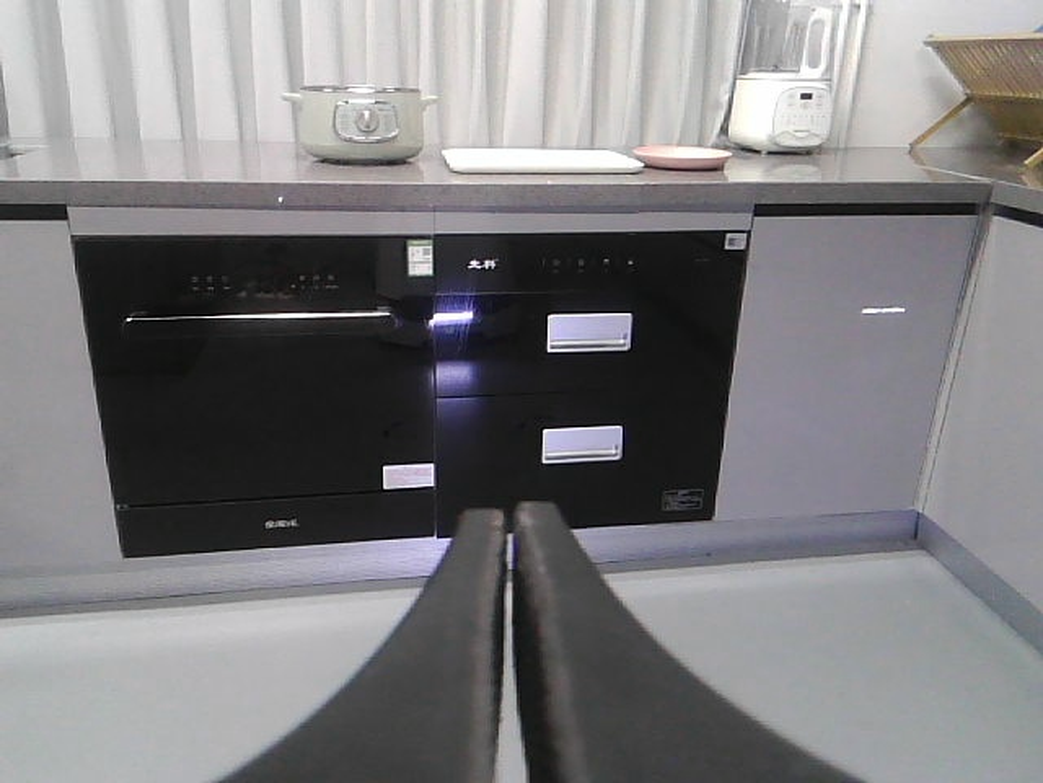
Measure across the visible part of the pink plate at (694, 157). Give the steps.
Real span: about 17.9 cm
Opposite edges: (638, 157), (729, 157)
Span in the image = 729 - 638 = 91 px
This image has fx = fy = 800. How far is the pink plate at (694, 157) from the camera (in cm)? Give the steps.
Distance = focal length * real span / span in the image = 800 * 17.9 / 91 = 157.4 cm
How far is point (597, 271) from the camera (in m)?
1.488
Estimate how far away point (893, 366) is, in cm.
168.1
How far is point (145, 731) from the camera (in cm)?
128.6
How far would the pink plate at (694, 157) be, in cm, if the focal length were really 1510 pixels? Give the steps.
Distance = focal length * real span / span in the image = 1510 * 17.9 / 91 = 297.0 cm
